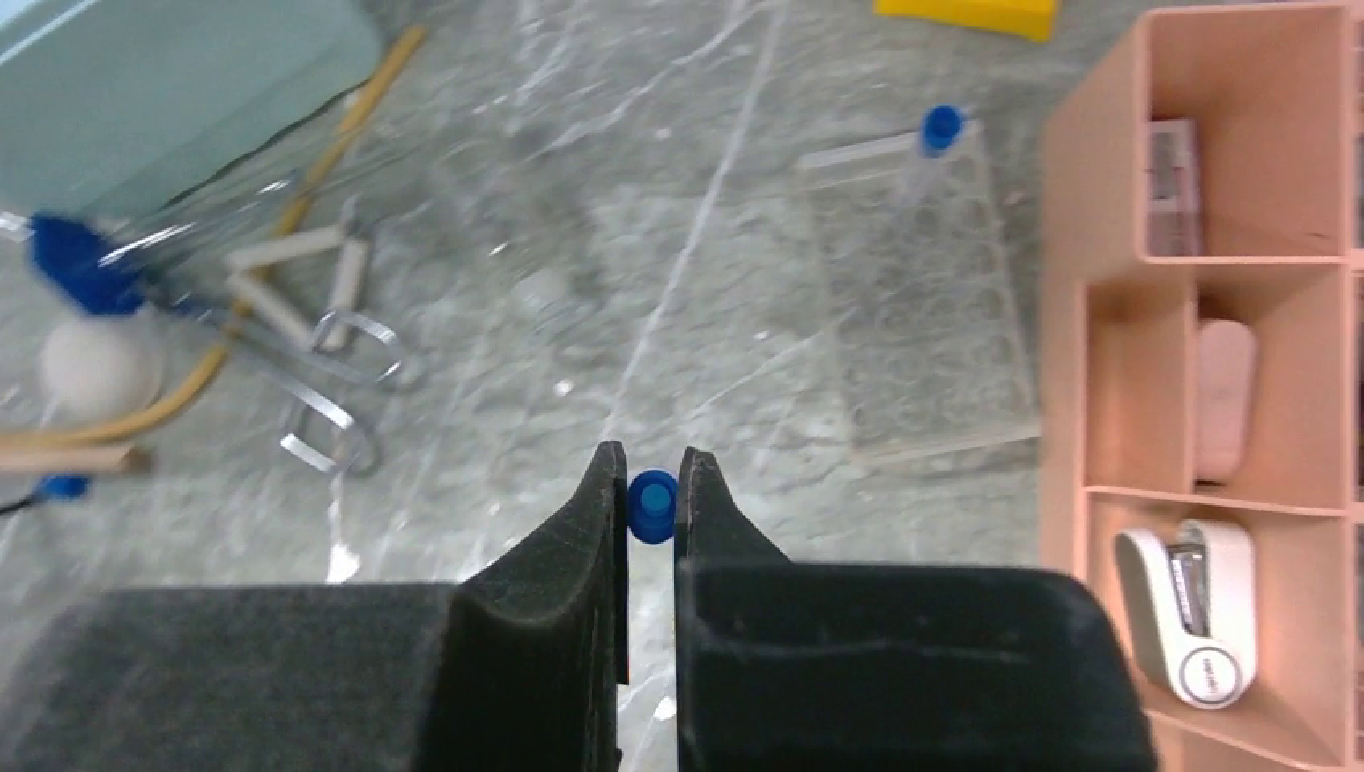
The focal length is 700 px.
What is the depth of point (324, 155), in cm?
35.5
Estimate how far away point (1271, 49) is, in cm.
23.9
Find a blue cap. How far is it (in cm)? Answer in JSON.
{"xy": [655, 483], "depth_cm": 12.7}
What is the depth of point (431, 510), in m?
0.344
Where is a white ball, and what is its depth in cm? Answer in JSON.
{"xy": [102, 362], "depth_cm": 35.9}
